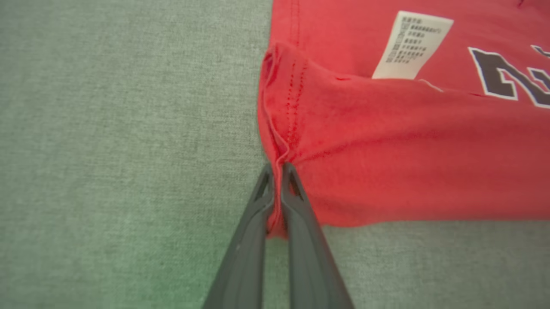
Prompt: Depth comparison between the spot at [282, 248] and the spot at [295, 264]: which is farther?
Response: The spot at [282, 248]

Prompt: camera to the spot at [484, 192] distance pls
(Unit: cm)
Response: 11.0 cm

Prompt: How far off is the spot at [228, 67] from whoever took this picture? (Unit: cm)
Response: 11.8 cm

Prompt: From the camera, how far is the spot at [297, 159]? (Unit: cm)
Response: 10.1 cm

